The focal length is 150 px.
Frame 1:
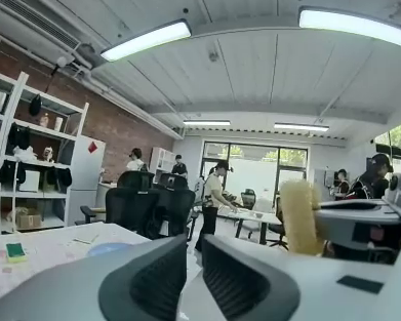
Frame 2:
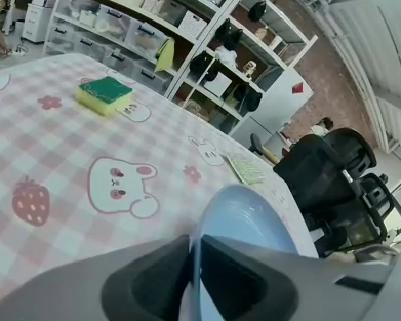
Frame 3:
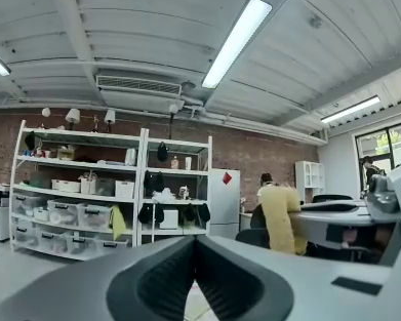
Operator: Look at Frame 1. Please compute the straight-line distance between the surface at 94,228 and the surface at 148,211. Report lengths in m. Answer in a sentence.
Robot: That's roughly 0.59 meters.
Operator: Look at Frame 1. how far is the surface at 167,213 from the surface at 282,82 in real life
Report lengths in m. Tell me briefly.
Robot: Approximately 2.52 meters.
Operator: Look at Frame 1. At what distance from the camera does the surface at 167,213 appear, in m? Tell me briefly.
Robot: Approximately 1.50 meters.
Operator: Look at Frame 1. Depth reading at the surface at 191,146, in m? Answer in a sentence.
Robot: The depth is 4.77 meters.
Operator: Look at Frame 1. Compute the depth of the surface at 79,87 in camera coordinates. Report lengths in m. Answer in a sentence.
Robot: That's 2.18 meters.
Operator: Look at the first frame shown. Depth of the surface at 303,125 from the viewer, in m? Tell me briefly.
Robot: Around 2.70 meters.
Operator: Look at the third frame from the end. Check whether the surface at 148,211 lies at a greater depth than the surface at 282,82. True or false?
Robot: False.
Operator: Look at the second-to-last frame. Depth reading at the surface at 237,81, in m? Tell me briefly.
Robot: Maybe 1.82 meters.
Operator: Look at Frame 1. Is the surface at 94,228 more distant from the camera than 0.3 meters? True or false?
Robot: True.
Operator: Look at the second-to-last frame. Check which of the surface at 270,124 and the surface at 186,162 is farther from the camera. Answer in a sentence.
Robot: The farther one is the surface at 270,124.
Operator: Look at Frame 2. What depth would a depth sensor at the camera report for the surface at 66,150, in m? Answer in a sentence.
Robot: I'd say 0.14 meters.
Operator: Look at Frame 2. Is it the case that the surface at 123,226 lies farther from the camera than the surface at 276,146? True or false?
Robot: False.
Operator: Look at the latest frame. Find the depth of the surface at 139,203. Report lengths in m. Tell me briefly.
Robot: 1.86 meters from the camera.
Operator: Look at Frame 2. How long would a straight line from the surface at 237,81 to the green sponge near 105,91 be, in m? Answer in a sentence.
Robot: It comes to 1.94 meters.
